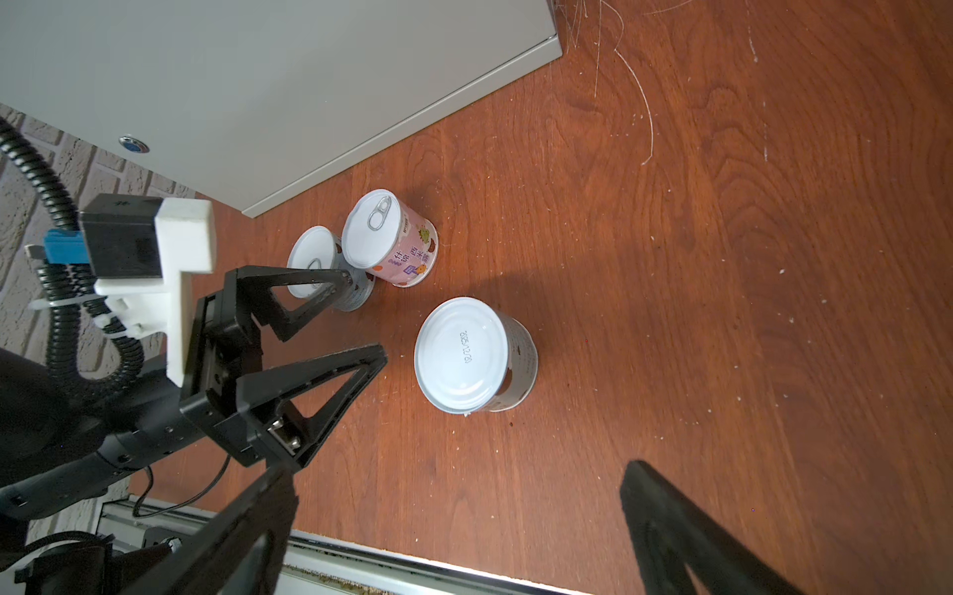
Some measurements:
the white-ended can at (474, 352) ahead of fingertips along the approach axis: 13 cm
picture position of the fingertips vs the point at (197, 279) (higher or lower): lower
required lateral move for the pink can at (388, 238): left
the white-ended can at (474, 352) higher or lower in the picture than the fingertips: higher
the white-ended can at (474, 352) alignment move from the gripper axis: right 1 cm, down 5 cm
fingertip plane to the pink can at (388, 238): 23 cm
